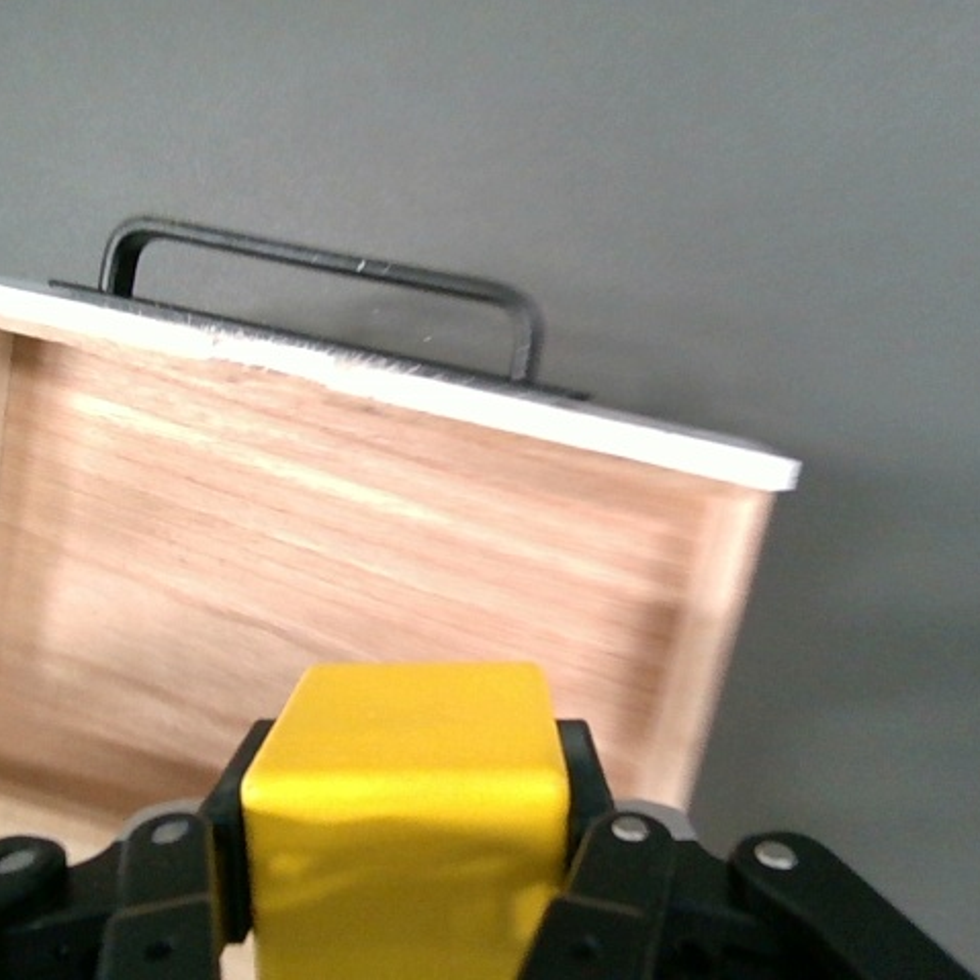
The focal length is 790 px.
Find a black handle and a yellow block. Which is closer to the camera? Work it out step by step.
Black handle: at (138, 232), depth ≈ 29.3 cm
Yellow block: at (406, 784), depth ≈ 11.1 cm
Compare the depths: 11.1 < 29.3
Closer: yellow block
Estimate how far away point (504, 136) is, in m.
0.382
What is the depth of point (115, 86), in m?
0.415
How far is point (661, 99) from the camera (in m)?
0.365
